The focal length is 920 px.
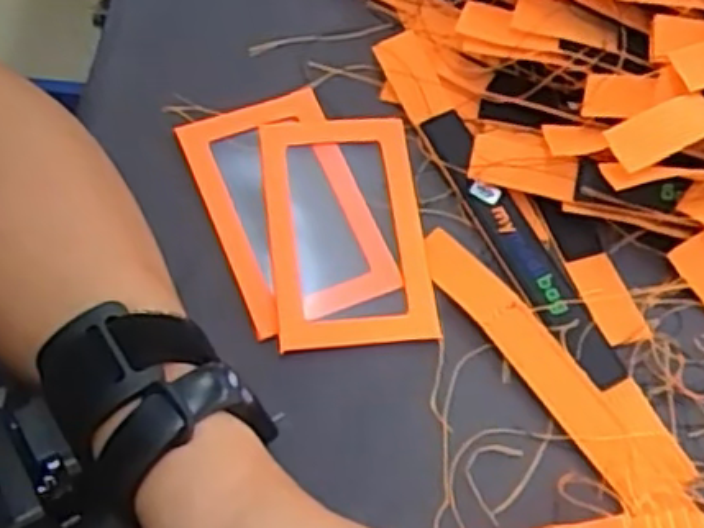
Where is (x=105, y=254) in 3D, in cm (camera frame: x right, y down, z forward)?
(-8.3, -0.3, 31.0)

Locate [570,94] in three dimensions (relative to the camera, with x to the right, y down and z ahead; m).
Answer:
(0.093, -0.073, 0.392)

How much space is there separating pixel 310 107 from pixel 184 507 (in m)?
0.21

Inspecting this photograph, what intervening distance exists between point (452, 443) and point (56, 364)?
0.15 meters

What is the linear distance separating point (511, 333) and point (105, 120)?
198 mm

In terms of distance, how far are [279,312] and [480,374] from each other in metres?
0.08

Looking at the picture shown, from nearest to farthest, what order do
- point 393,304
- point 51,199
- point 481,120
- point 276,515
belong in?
point 276,515 < point 51,199 < point 393,304 < point 481,120

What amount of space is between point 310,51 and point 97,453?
0.725ft

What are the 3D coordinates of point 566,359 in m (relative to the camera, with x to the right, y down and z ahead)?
(0.084, 0.038, 0.360)

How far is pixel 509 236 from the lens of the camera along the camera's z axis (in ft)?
1.26

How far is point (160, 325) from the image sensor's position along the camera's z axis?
292 mm

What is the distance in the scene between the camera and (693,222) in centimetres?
37.5

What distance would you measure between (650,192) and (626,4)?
0.08 meters

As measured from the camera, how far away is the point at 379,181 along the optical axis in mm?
399

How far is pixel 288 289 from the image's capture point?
367mm

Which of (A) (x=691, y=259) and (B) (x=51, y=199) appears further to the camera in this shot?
(A) (x=691, y=259)

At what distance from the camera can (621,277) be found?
387mm

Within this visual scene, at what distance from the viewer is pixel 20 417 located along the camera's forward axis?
0.29 m

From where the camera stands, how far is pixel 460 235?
0.39 m

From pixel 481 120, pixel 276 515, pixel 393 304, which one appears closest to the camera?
pixel 276 515

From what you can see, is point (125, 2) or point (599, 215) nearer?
point (599, 215)

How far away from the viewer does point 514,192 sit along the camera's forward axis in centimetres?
38.7

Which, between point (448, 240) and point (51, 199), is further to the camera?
point (448, 240)
